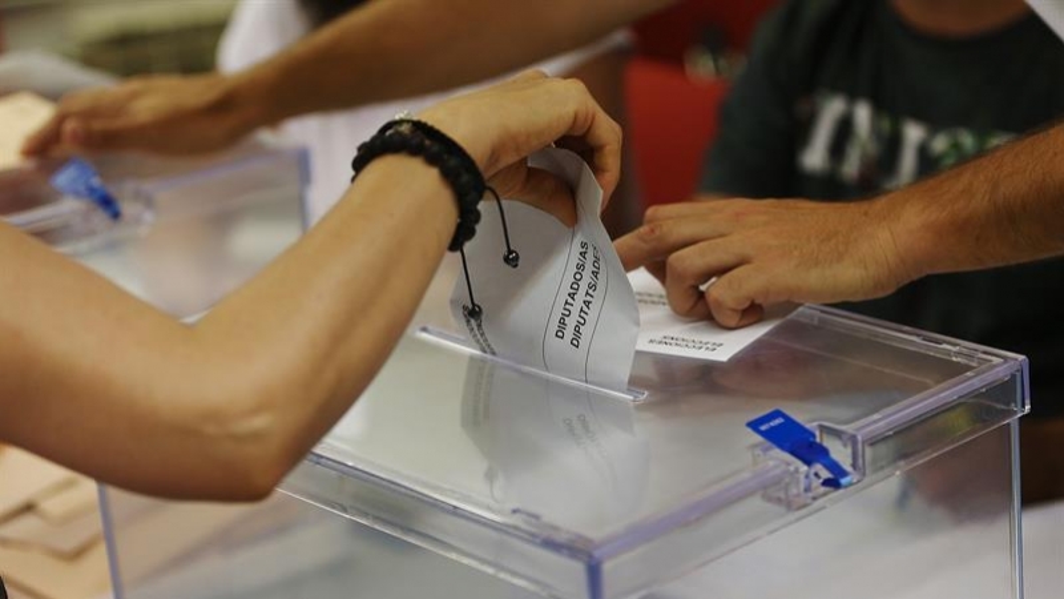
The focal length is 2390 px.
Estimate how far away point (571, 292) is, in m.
1.269
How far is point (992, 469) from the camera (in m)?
1.292
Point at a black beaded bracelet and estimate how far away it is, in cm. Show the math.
Position in the image: (450, 172)
Edges: (394, 121), (508, 265)
Apparent span = sqrt((508 - 394)**2 + (265 - 121)**2) = 184 px
Real span ~ 9.0 cm
Distance from the camera = focal length * real span / apparent span = 2390 * 9.0 / 184 = 116.9 cm
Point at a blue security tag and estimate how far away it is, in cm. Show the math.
Position in the image: (801, 445)
Edges: (758, 417), (851, 483)
Apparent span = sqrt((851 - 758)**2 + (483 - 417)**2) = 114 px
Real span ~ 5.8 cm
Distance from the camera = focal length * real span / apparent span = 2390 * 5.8 / 114 = 121.6 cm
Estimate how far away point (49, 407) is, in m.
1.090
